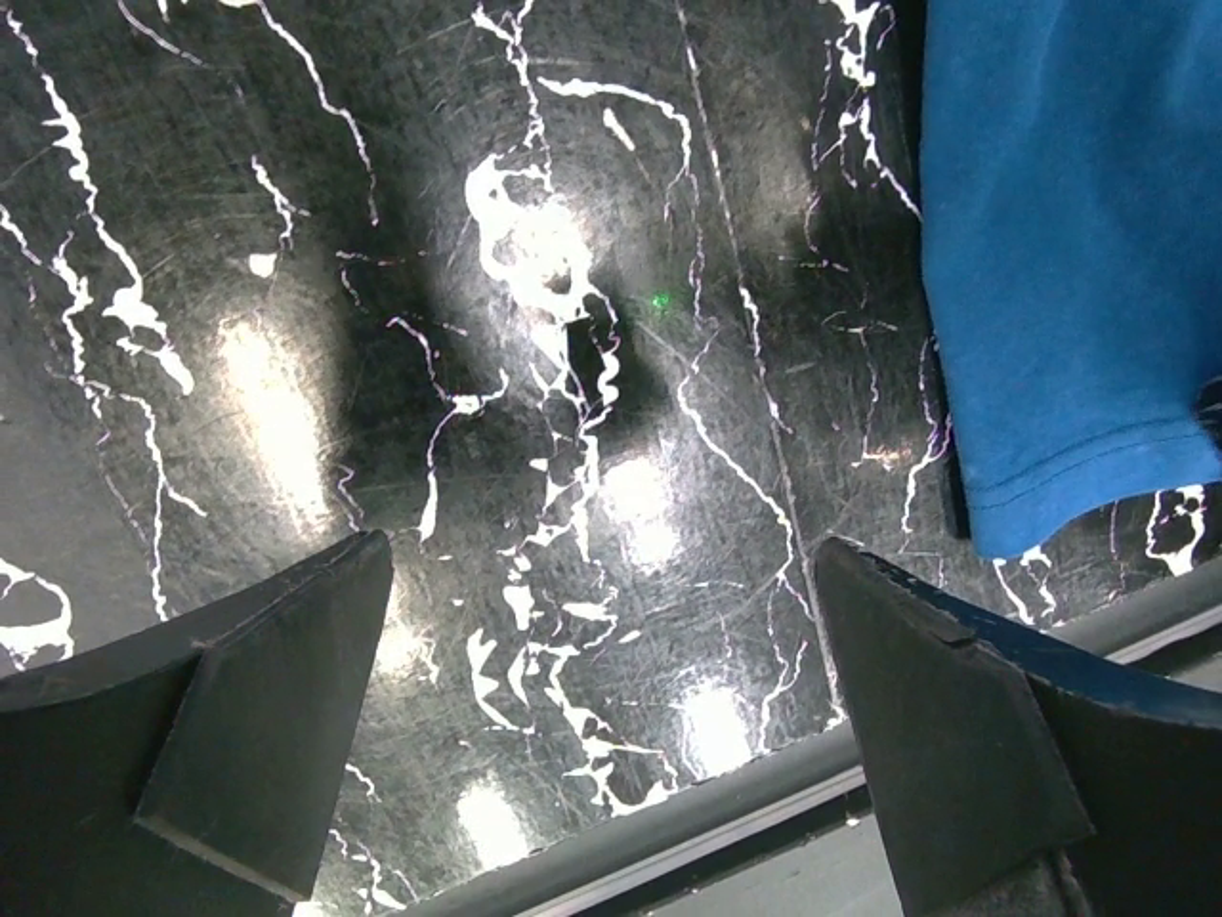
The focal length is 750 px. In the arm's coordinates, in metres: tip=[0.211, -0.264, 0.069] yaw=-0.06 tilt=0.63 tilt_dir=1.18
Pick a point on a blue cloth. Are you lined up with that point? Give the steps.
Blue cloth: pixel (1072, 144)
Where the gripper would land if lowered vertically: (556, 477)
Gap right in the picture ≈ 0.141 m
Gap up in the picture ≈ 0.091 m
Picture right, in the arm's axes = (cos(yaw), sin(yaw)) = (cos(-0.06), sin(-0.06)) = (0.998, -0.060)
Picture up, in the arm's axes = (-sin(yaw), cos(yaw)) = (0.060, 0.998)
Move = gap right × picture right + gap up × picture up = 0.141 × (0.998, -0.060) + 0.091 × (0.060, 0.998) = (0.146, 0.082) m
Goal = tip + move = (0.211, -0.264) + (0.146, 0.082) = (0.357, -0.182) m
Length of the move = √(0.146² + 0.082²) = 0.167 m
Lined up (within 0.02 m)? 0.167 ≥ 0.02, so no
